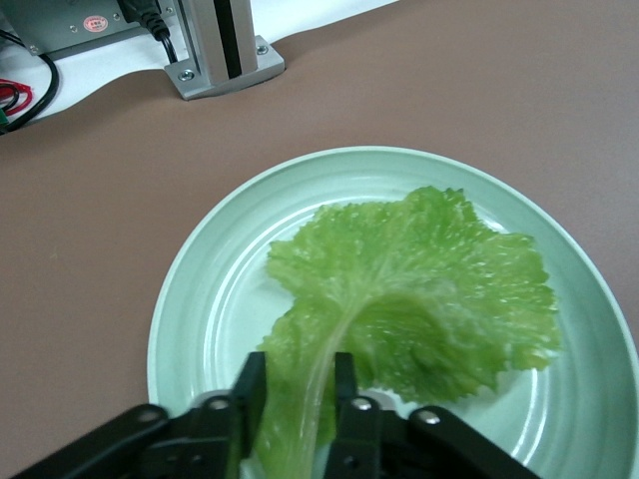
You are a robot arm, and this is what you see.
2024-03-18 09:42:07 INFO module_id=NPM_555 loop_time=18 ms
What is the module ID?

The module ID is NPM_555.

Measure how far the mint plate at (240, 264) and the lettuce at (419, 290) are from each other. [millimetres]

About 88 millimeters

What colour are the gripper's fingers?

The gripper's fingers are black.

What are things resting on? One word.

Table

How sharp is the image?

Slightly soft, but clear enough

